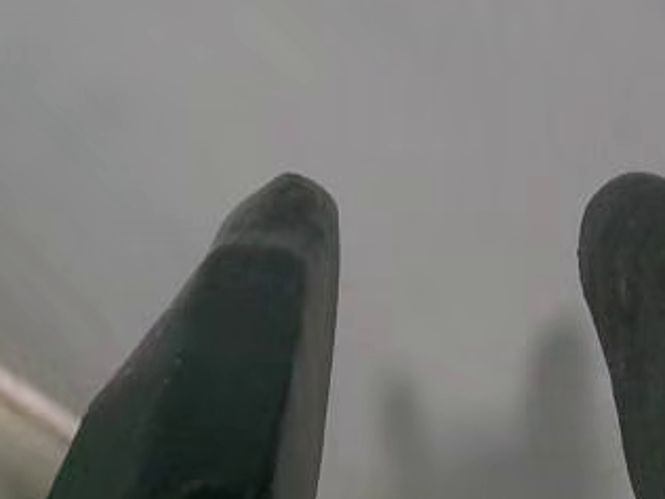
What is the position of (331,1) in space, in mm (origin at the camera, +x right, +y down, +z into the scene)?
(0, -47, 159)

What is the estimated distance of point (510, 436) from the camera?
22.9 cm

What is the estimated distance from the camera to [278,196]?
102 millimetres

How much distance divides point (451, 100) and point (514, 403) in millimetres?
90

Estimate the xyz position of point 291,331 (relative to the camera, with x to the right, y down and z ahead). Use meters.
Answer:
(-0.003, 0.006, 0.069)

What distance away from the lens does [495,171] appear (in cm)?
16.4

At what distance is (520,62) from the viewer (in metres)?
0.143

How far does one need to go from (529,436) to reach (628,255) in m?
0.140

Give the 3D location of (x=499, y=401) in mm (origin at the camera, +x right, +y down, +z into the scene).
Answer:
(43, 38, 218)

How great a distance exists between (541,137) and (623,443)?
7.3 centimetres

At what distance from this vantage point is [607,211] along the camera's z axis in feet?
0.360

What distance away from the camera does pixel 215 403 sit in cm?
6.3

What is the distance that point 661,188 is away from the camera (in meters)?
0.105

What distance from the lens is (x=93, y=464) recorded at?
6.4 cm

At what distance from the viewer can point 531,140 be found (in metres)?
0.154
